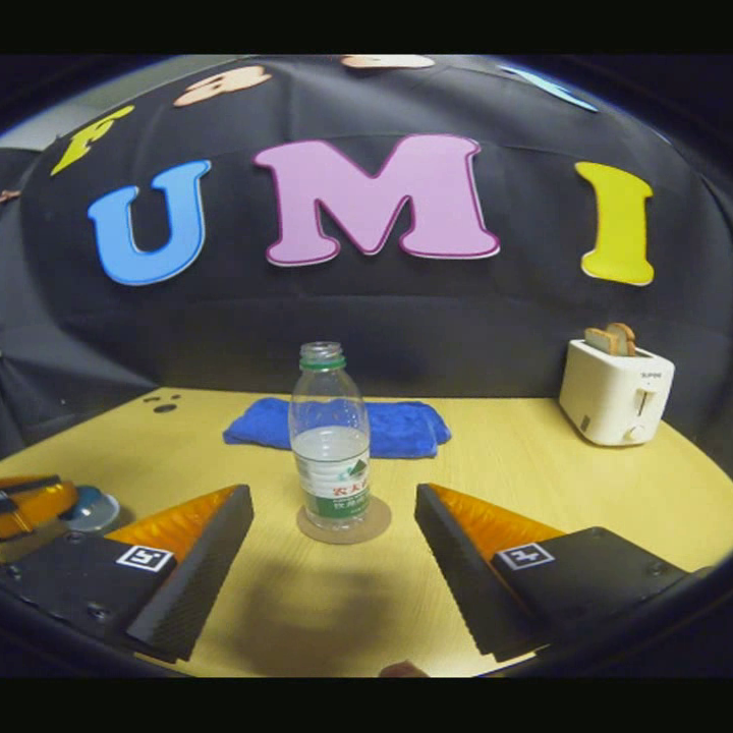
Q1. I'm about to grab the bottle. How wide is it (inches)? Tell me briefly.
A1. The bottle has a width of 2.4 inches.

